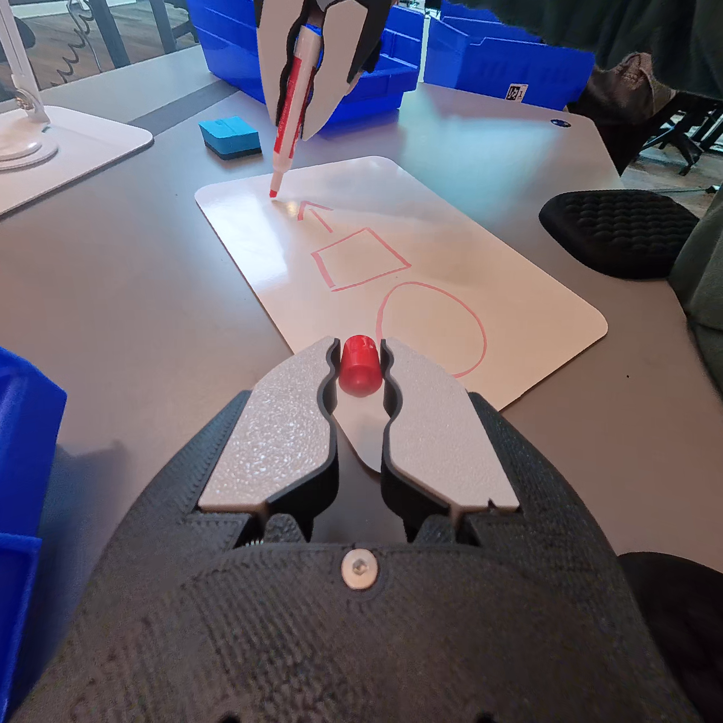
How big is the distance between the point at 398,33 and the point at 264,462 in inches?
24.55

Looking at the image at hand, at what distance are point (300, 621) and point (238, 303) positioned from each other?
0.670ft

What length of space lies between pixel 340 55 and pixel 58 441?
1.015 feet

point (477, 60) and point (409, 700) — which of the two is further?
point (477, 60)

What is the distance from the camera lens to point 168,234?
0.825ft

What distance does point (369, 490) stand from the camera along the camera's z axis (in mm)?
153

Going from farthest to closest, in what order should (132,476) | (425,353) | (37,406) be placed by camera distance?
(425,353) > (132,476) > (37,406)

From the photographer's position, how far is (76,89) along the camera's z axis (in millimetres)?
406

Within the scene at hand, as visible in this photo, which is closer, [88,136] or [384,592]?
[384,592]

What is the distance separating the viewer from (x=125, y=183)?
28.9cm

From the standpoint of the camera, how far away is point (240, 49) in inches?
16.19

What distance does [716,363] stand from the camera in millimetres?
217

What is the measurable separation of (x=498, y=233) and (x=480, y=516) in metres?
0.308

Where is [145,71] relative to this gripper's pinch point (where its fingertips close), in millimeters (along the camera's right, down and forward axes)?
(-336, -442, 328)

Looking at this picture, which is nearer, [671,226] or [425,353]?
[425,353]

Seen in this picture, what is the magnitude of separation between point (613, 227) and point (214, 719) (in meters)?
0.399

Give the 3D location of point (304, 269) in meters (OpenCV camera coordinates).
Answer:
(-0.045, -0.073, 0.242)

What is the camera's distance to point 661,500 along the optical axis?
0.538ft

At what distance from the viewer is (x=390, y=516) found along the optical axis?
5.78 inches

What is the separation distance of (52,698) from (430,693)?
0.050m

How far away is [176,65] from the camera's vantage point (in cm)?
50.4

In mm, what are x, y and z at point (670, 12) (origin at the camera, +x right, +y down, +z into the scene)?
(249, -282, 245)

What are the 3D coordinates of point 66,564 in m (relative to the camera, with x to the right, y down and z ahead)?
(-0.121, 0.083, 0.124)

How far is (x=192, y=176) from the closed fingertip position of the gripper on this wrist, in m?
0.297

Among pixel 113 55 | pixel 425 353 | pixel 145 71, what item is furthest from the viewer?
pixel 113 55

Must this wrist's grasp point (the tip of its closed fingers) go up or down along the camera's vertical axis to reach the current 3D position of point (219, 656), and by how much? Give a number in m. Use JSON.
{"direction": "down", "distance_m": 0.049}

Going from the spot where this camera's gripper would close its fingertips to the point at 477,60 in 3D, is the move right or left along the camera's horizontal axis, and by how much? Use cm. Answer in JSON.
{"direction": "right", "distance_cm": 21.5}
